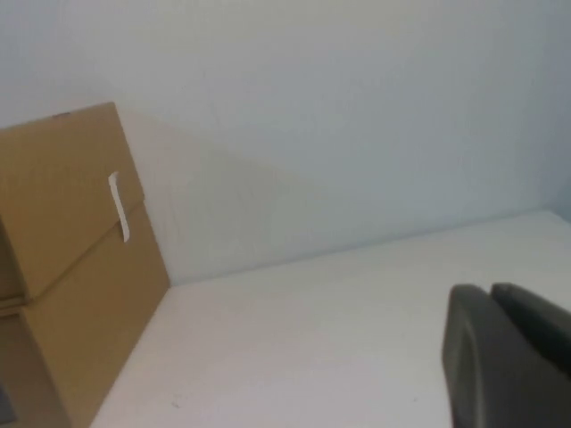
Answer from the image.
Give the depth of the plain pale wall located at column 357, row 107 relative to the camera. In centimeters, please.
The camera is 70.9 centimeters from the plain pale wall located at column 357, row 107.
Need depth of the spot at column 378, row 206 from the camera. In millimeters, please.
Looks like 761 millimeters.
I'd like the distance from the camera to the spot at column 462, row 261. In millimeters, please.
The camera is 653 millimeters from the spot at column 462, row 261.
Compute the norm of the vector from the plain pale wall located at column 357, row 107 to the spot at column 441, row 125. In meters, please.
approx 0.114 meters
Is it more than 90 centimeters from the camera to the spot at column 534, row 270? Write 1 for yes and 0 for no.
0
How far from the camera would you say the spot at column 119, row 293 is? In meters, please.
The spot at column 119, row 293 sits about 0.616 meters away.
